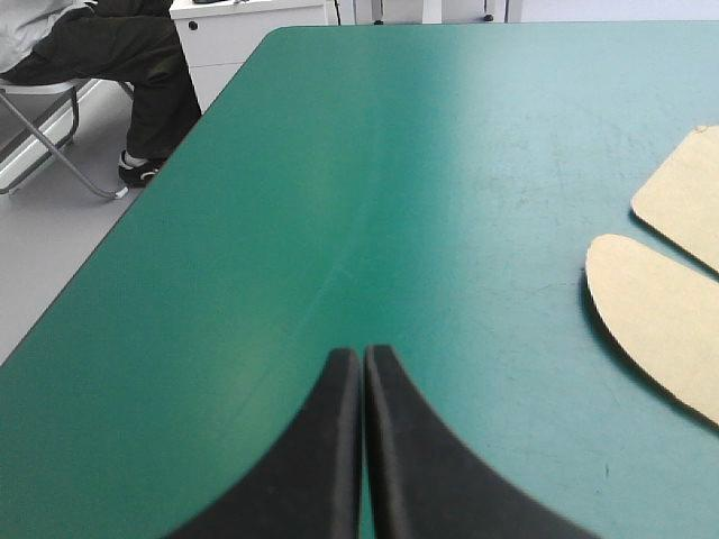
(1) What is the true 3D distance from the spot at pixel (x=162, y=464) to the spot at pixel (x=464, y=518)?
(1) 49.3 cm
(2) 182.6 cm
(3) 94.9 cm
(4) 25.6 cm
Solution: 4
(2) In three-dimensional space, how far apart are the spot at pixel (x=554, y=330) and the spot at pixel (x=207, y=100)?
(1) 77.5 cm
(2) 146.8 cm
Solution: 2
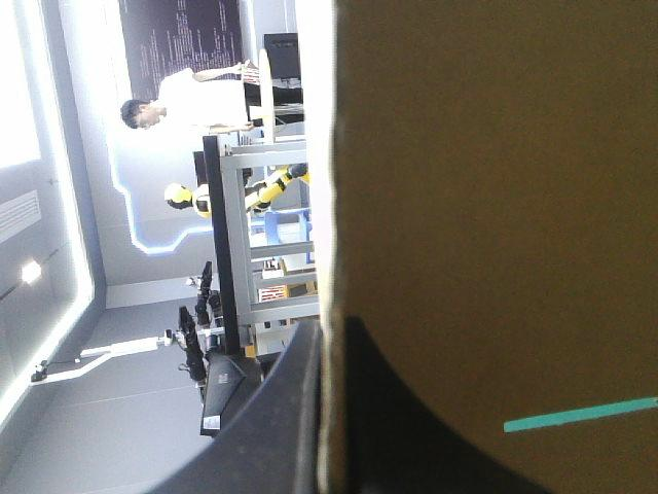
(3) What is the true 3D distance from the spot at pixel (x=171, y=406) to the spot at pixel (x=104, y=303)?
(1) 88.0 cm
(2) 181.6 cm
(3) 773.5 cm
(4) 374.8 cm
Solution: 2
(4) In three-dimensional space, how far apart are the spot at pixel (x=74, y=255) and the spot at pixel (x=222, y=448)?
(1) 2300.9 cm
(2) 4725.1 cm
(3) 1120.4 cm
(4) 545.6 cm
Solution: 4
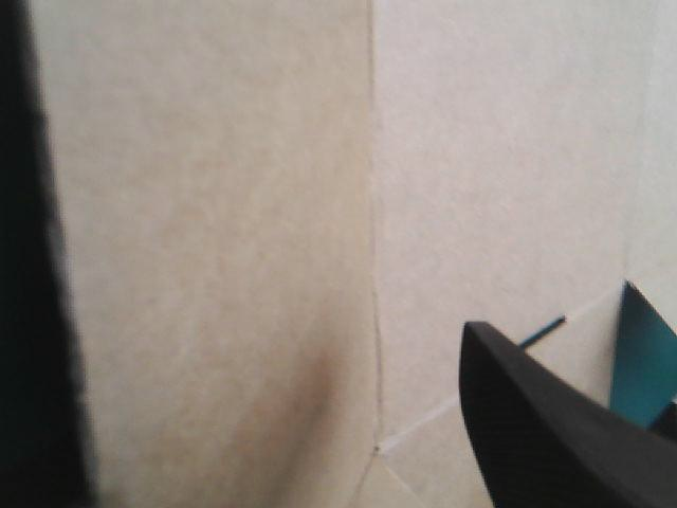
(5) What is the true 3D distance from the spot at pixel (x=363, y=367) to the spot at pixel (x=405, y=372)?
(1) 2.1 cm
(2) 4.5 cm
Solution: 1
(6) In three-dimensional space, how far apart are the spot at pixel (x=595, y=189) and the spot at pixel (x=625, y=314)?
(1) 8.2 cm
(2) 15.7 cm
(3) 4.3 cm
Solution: 1
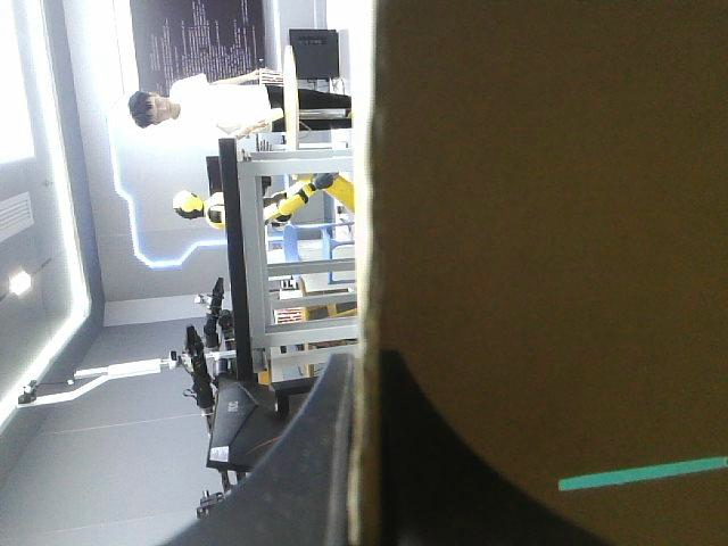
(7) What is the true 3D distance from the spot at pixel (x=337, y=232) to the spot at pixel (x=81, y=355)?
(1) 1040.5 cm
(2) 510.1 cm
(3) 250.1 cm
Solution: 3
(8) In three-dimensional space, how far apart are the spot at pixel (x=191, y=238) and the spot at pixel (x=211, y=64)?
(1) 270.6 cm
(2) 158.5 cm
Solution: 2
